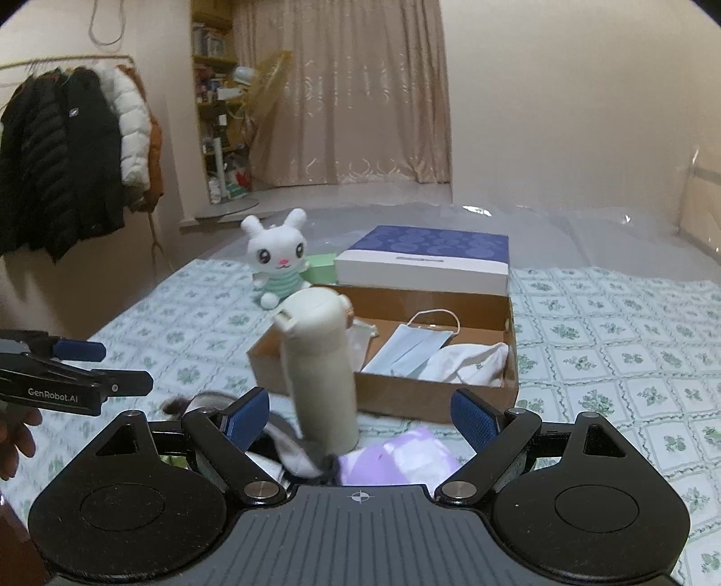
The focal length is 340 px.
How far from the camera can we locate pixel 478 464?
2.80 inches

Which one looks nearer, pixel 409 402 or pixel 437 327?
pixel 409 402

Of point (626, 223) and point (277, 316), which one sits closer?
point (277, 316)

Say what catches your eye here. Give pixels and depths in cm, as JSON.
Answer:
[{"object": "white cloth", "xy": [473, 361], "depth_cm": 43.2}, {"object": "blue face mask", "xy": [415, 352], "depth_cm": 47.3}, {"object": "brown cardboard box", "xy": [406, 397], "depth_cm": 36.7}, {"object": "white plush rabbit", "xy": [280, 259], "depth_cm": 62.5}, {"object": "cream flask", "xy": [320, 370], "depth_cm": 28.8}, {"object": "purple tissue pack", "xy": [406, 455], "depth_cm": 25.8}]

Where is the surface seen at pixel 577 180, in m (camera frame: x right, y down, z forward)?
(0.941, -0.565, 1.159)

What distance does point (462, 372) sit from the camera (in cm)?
42.7

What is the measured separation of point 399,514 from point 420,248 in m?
0.702

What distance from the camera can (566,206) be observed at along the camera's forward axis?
4.027 ft

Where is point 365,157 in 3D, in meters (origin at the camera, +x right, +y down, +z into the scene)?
(0.034, -0.997, 2.035)

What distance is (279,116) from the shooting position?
199.1cm

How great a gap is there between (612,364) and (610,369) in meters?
0.013

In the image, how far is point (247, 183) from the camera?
2.169m

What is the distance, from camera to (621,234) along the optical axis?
920mm

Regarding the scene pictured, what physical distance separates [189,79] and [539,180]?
6.509 feet

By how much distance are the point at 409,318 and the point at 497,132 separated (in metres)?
1.076

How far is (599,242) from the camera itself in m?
0.853

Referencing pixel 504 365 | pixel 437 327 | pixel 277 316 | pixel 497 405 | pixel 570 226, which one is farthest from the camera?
pixel 570 226

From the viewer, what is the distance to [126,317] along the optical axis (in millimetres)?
654
